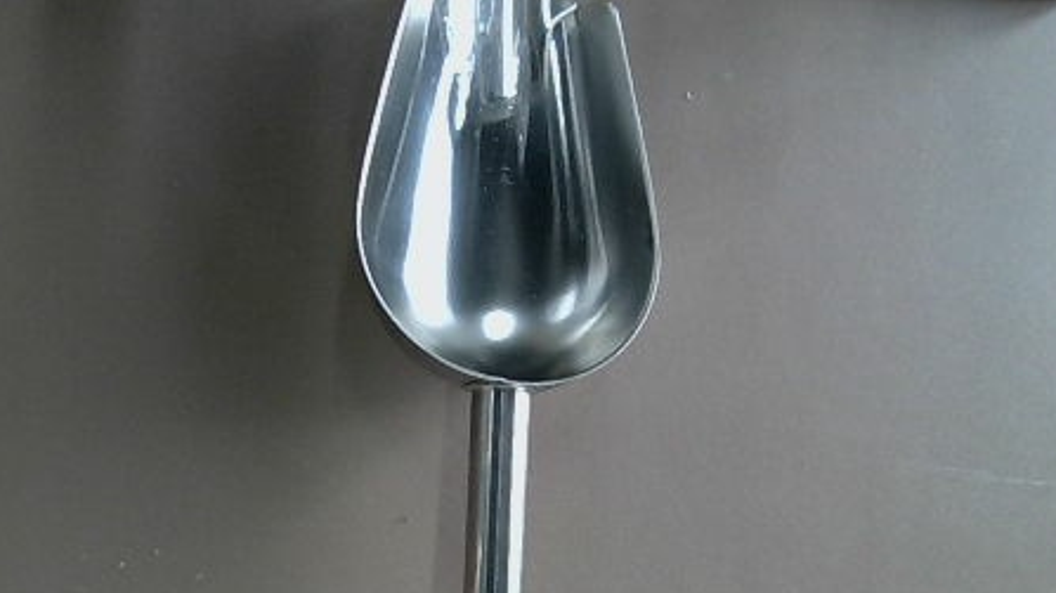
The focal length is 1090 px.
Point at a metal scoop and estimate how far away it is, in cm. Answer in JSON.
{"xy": [509, 227], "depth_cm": 35.7}
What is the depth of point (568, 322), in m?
0.355
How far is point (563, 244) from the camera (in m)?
0.358
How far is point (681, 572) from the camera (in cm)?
39.6
